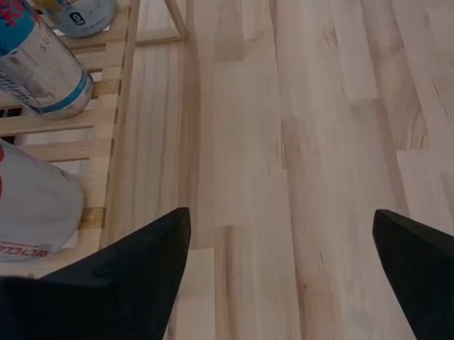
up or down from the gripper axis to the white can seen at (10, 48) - up
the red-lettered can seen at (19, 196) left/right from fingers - 133 millimetres to the left
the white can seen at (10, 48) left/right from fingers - 157 millimetres to the left
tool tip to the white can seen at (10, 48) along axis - 94 millimetres
